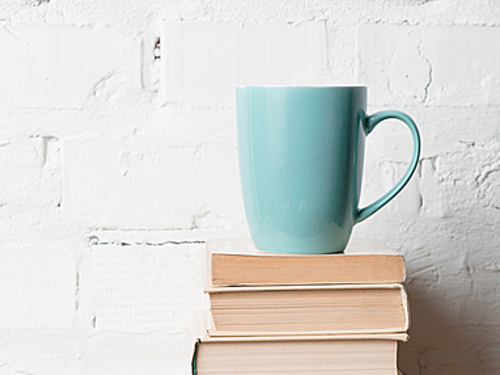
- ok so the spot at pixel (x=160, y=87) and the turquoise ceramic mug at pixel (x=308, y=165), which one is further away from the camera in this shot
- the spot at pixel (x=160, y=87)
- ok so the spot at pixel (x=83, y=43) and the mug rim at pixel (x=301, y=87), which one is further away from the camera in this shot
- the spot at pixel (x=83, y=43)
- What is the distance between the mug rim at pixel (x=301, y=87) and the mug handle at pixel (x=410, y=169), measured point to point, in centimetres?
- 9.9 cm
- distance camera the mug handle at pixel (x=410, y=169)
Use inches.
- 36.1 in
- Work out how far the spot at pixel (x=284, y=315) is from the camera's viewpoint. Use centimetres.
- 86.7 cm
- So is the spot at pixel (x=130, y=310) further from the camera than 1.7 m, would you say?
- no
